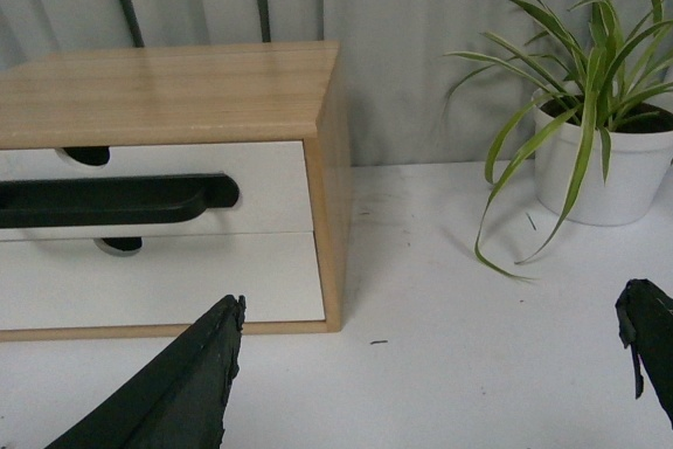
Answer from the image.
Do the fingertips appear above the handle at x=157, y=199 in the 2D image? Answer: No.
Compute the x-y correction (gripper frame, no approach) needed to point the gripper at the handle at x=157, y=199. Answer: Aligning the claw with the handle at x=157, y=199 in the end effector's frame takes 0.169 m to the left and 0.106 m down.
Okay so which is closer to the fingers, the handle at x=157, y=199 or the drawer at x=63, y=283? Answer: Of the handle and the drawer at x=63, y=283, the manipulator's fingertips sit nearer to the handle.
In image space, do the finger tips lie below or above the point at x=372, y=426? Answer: In the picture, the finger tips are above the point at x=372, y=426.
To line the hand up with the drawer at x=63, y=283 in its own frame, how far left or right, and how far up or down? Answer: To center the drawer at x=63, y=283 on the tool axis, the gripper moves 0.289 m to the left and 0.209 m down.
